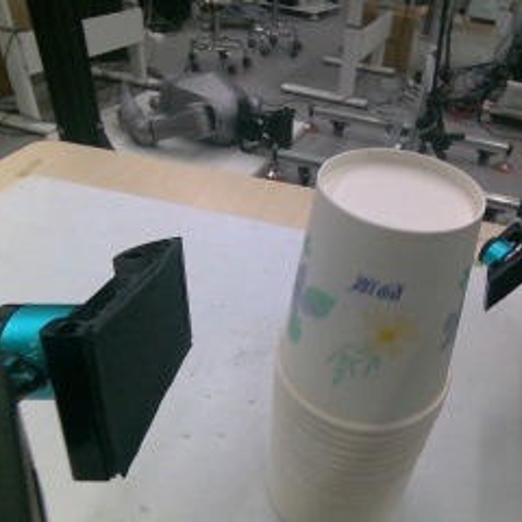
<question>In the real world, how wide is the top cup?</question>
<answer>5.3cm</answer>
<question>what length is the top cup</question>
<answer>9.6cm</answer>
